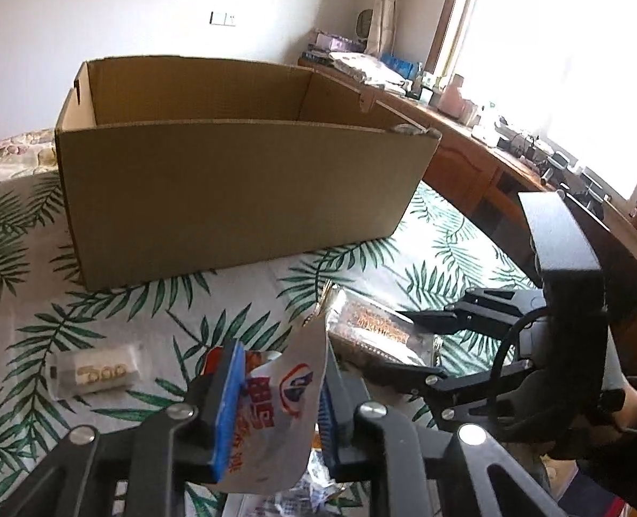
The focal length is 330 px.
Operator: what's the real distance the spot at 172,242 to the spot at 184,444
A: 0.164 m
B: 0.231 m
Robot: A
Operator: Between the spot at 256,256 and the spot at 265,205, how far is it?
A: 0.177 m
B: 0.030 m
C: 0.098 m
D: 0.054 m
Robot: D
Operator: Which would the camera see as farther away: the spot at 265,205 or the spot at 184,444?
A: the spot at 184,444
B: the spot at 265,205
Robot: B
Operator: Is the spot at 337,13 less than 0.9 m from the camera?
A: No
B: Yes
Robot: A
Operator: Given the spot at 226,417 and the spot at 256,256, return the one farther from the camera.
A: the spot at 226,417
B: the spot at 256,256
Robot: B
